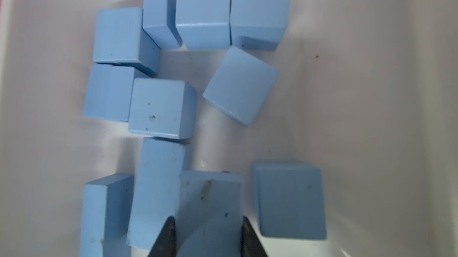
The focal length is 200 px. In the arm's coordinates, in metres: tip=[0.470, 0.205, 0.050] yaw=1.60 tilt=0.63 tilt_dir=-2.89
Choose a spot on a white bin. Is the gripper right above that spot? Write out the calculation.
White bin: pixel (377, 107)
Spot straight below the gripper: (208, 226)
Error right in the image ≈ 0.097 m
Error up in the image ≈ 0.058 m
Image right, in the arm's axes = (cos(yaw), sin(yaw)) = (cos(1.60), sin(1.60)) = (-0.029, 1.000)
Image up, in the arm's axes = (-sin(yaw), cos(yaw)) = (-1.000, -0.029)
Move = error right * image right + error up * image up = 0.097 * (-0.029, 1.000) + 0.058 * (-1.000, -0.029) = (-0.061, 0.095) m
Target = tip + move = (0.470, 0.205) + (-0.061, 0.095) = (0.409, 0.300) m
Distance to move = sqrt((-0.061)^2 + 0.095^2) = 0.113 m
Lined up (within 0.02 m)? 0.113 >= 0.02, so no
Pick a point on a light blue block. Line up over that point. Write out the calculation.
Light blue block: pixel (107, 193)
Spot straight below the gripper: (208, 226)
Error right in the image ≈ -0.058 m
Error up in the image ≈ 0.011 m
Image right, in the arm's axes = (cos(yaw), sin(yaw)) = (cos(1.60), sin(1.60)) = (-0.029, 1.000)
Image up, in the arm's axes = (-sin(yaw), cos(yaw)) = (-1.000, -0.029)
Move = error right * image right + error up * image up = -0.058 * (-0.029, 1.000) + 0.011 * (-1.000, -0.029) = (-0.009, -0.058) m
Target = tip + move = (0.470, 0.205) + (-0.009, -0.058) = (0.461, 0.147) m
Distance to move = sqrt((-0.009)^2 + (-0.058)^2) = 0.059 m
Lined up to begin with (within 0.02 m)? 0.059 >= 0.02, so no
